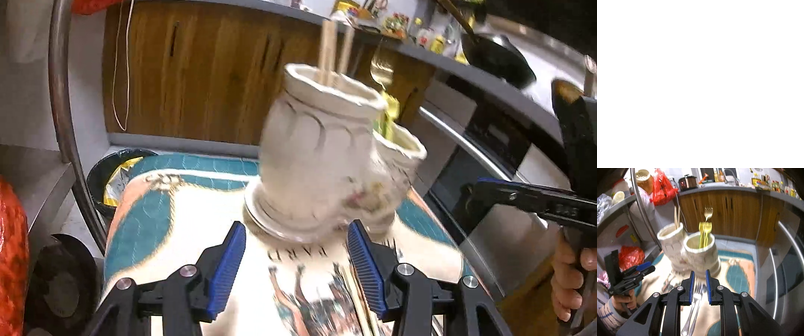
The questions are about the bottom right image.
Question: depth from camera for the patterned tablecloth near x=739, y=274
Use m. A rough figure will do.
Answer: 0.24m.

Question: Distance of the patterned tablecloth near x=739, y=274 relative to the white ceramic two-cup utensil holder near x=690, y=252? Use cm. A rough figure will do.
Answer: 17cm.

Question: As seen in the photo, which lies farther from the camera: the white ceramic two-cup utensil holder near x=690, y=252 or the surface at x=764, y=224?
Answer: The surface at x=764, y=224.

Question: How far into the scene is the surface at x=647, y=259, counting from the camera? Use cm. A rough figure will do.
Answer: 48cm.

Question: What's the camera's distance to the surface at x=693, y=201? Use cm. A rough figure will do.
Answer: 90cm.

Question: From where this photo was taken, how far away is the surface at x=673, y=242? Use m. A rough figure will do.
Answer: 0.20m.

